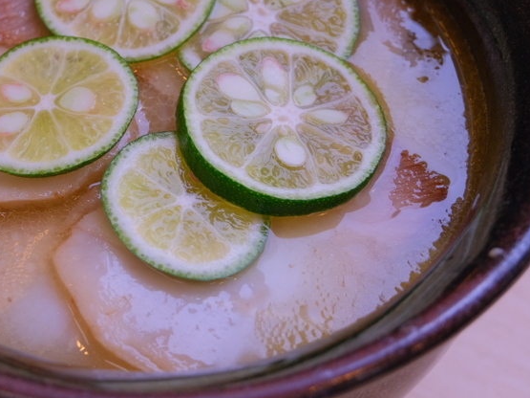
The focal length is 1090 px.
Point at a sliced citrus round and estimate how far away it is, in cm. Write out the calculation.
Position in the image: (280, 126)
Edge pixels: (180, 102), (382, 151)
Span in pixels = √((382 - 180)² + (151 - 102)²) = 208 px
True span ≈ 3.8 cm
Distance = focal length × true span / span in pixels = 1090 × 3.8 / 208 = 19.9 cm
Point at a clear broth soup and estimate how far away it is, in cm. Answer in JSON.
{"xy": [61, 222], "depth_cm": 20.3}
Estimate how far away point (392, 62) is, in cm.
22.0
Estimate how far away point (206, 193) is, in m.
0.198
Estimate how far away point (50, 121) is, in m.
0.206
